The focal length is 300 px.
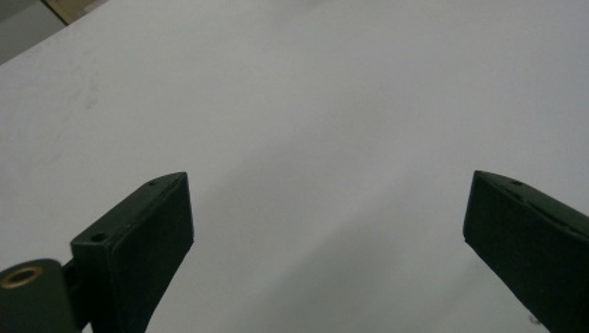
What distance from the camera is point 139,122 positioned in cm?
22.9

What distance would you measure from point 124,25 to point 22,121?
0.450 ft

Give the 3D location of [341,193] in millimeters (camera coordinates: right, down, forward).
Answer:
(25, 14, 156)

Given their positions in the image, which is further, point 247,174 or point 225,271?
point 247,174

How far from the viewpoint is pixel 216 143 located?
0.20 m

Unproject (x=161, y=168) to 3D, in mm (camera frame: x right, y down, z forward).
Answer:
(-87, 2, 199)

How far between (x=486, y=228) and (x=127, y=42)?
342 mm

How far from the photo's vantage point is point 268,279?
0.14 meters

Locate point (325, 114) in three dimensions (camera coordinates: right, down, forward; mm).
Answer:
(20, -32, 187)

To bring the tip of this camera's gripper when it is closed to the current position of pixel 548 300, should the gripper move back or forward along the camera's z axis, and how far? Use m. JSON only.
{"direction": "back", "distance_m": 0.045}

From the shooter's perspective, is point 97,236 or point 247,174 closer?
point 97,236

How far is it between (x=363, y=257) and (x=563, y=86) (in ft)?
0.45

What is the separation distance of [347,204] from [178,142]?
126mm

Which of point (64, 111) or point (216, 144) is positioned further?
point (64, 111)

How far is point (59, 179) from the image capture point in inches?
8.64

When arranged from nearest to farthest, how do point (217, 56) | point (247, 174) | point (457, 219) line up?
point (457, 219), point (247, 174), point (217, 56)

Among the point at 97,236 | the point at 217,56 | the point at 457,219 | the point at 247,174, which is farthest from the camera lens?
the point at 217,56

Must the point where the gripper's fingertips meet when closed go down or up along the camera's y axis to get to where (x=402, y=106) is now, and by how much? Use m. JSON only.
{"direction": "up", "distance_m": 0.042}

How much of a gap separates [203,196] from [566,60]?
21.7 cm

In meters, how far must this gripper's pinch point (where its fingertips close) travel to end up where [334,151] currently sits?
0.06

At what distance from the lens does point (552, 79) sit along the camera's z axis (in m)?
0.16

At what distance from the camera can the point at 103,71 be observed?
0.28 meters

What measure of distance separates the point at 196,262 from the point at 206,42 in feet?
0.64

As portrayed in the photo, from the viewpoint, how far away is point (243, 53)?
0.792 ft

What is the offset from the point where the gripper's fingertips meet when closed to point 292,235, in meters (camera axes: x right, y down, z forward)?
(-0.011, 0.028, 0.039)

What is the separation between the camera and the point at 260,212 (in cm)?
16.3

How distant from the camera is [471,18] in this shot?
19.8 cm
